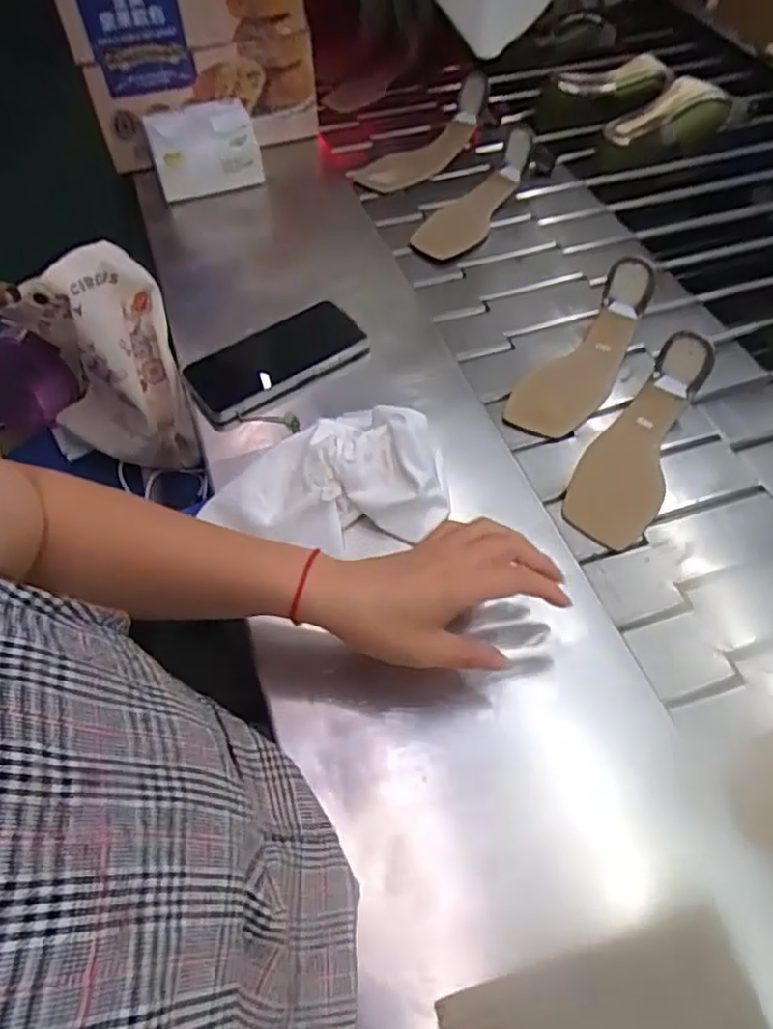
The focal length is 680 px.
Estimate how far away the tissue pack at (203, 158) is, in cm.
77.8
